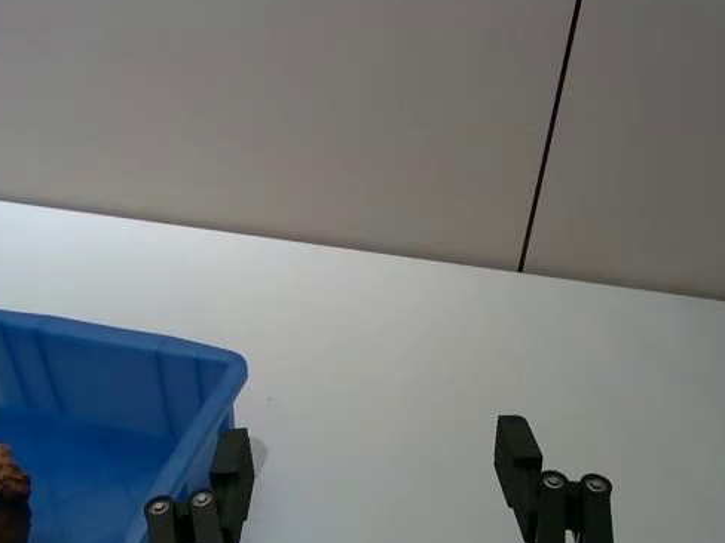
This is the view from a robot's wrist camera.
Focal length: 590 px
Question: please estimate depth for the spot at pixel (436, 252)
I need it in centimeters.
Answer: Approximately 55.8 cm.

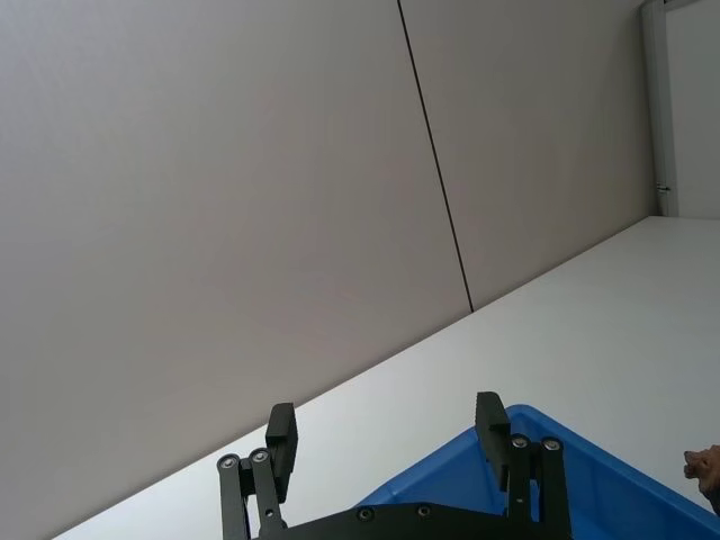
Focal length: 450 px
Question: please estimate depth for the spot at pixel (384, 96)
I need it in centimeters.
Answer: Approximately 53.9 cm.

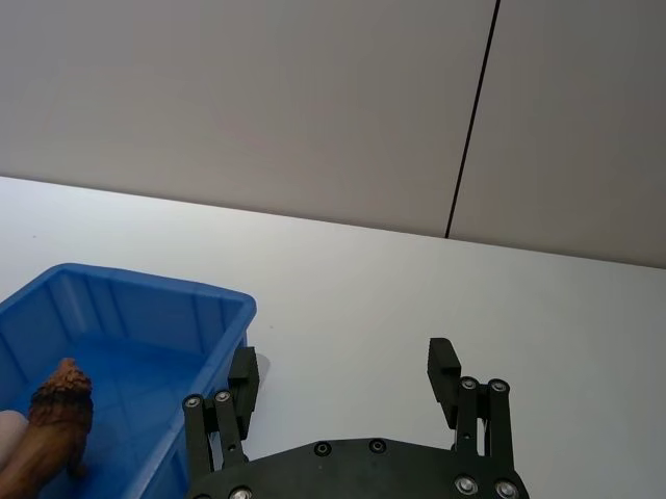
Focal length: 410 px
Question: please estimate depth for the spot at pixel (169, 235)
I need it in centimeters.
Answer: Approximately 51.8 cm.

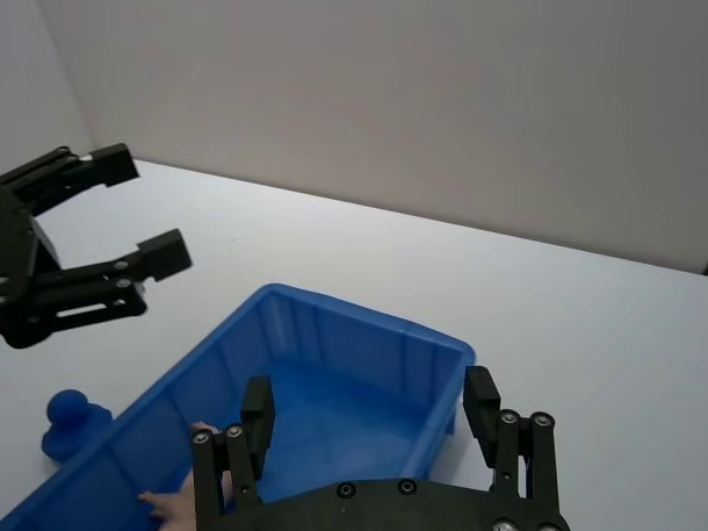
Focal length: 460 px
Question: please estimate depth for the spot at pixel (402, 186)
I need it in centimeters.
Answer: Approximately 57.8 cm.

